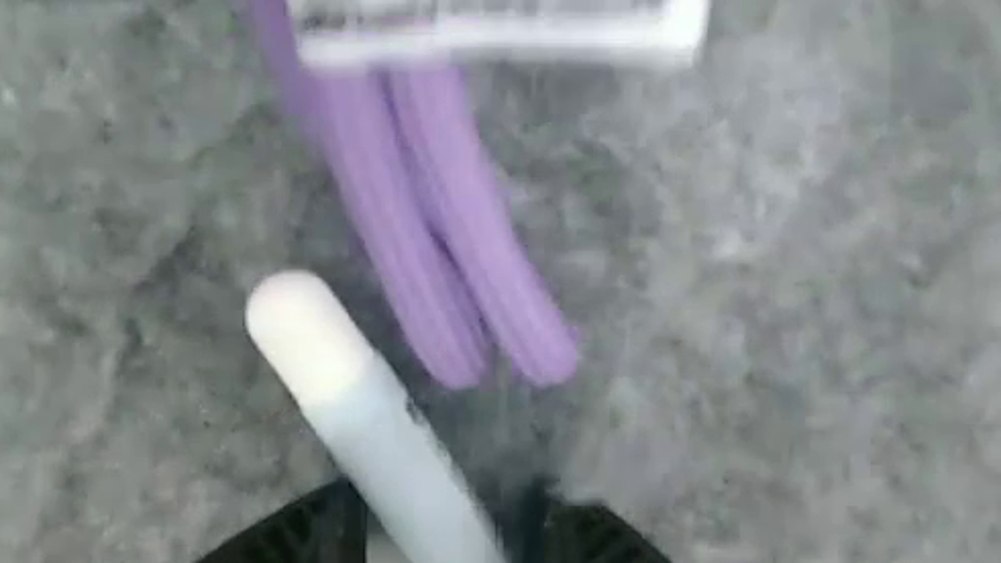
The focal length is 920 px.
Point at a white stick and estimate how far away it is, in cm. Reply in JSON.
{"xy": [372, 423], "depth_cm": 12.1}
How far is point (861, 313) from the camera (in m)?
0.118
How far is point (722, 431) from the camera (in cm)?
12.6
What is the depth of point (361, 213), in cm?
11.4
